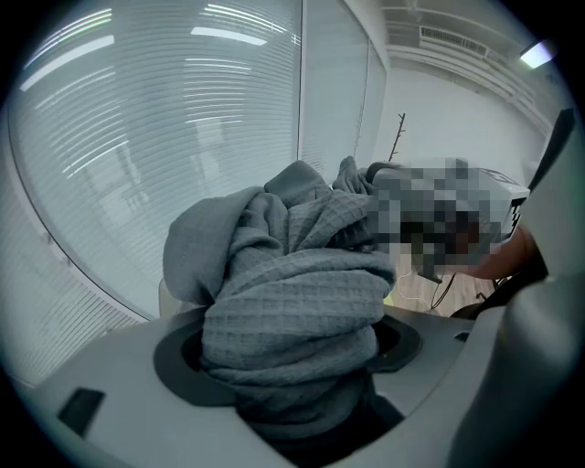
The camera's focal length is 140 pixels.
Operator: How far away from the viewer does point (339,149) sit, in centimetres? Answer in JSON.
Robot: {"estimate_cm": 105.4}
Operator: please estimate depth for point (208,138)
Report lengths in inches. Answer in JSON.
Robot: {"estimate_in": 14.5}
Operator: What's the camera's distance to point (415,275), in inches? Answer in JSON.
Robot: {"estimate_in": 49.3}
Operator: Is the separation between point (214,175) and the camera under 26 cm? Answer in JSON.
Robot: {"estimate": false}
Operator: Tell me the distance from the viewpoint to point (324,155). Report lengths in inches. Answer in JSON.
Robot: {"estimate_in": 36.8}
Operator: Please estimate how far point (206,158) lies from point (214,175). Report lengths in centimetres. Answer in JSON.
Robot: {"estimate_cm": 6.9}
